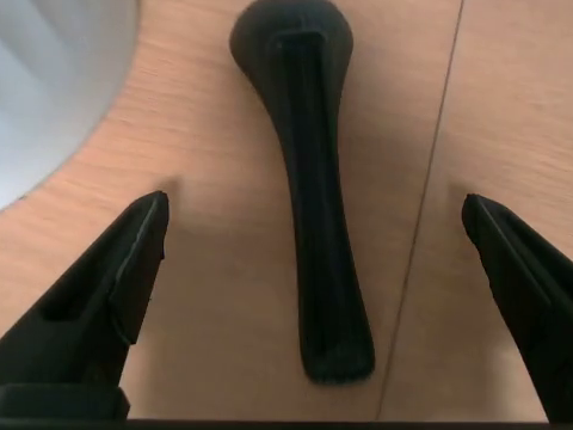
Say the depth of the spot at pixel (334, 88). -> About 0.147 m
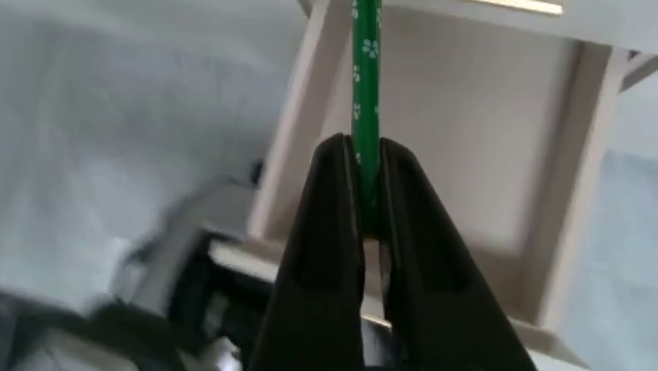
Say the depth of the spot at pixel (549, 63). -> About 0.577 m
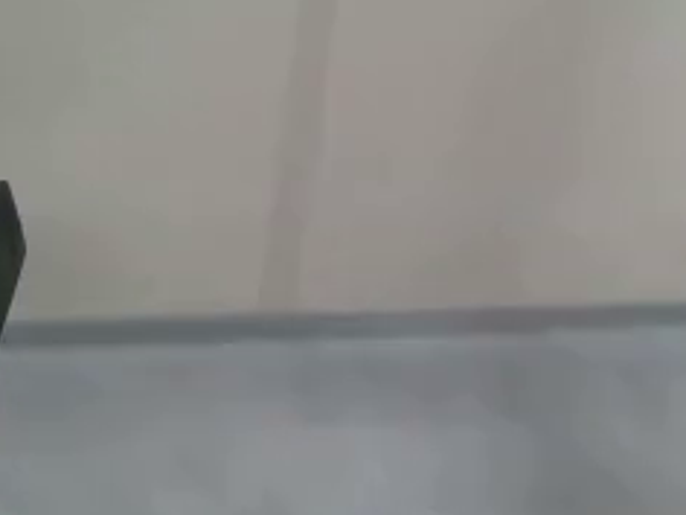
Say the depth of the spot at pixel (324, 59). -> About 0.639 m
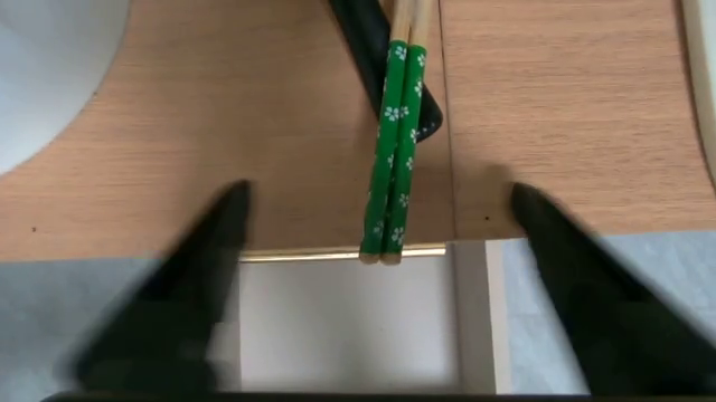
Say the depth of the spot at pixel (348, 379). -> About 0.522 m
